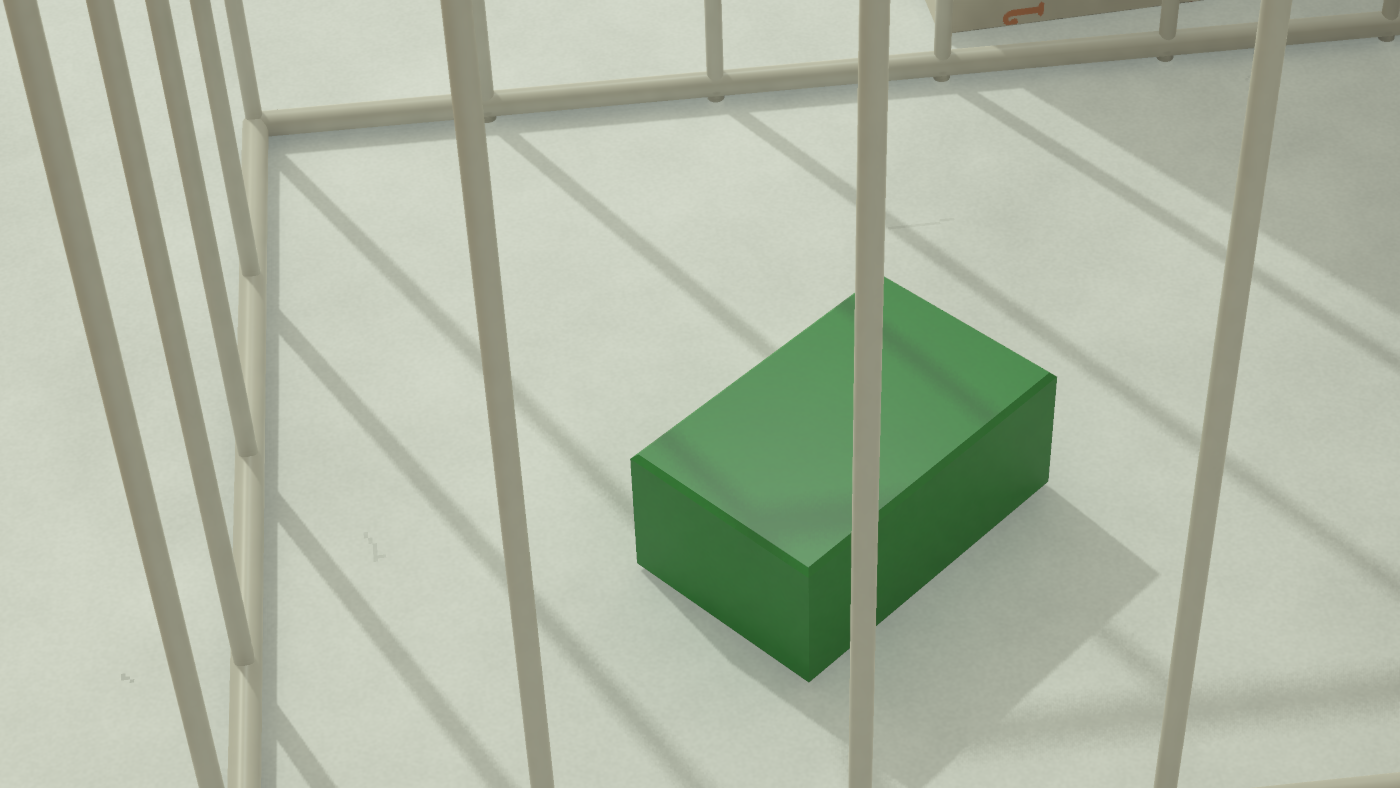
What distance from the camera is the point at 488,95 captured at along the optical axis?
53.2cm

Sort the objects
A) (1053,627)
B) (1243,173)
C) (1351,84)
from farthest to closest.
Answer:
(1351,84), (1053,627), (1243,173)

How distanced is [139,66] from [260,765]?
0.19 meters

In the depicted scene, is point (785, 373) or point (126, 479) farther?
point (785, 373)

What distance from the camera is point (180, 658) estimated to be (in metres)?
0.35

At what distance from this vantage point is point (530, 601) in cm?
35.5

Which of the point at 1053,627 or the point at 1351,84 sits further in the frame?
the point at 1351,84

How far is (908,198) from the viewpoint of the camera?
516 mm

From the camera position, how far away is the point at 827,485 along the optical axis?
0.42 m

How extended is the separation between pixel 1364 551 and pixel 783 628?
0.10 metres

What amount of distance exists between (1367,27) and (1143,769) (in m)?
0.20

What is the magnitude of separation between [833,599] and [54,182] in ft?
0.53

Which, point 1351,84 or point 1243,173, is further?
point 1351,84

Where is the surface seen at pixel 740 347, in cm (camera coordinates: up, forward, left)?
(0.8, 48.6, -0.7)

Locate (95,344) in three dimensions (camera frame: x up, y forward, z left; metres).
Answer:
(0.006, 0.317, 0.071)

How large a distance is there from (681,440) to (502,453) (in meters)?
0.10

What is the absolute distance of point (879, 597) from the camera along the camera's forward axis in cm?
43.2

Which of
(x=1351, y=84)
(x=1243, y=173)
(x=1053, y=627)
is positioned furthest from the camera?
(x=1351, y=84)

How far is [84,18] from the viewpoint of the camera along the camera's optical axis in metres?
0.57

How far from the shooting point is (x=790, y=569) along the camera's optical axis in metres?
0.41

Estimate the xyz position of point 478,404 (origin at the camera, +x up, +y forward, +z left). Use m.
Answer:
(-0.002, 0.478, 0.039)

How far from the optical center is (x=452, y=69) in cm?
29.6

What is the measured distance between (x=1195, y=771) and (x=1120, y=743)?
1.2 centimetres
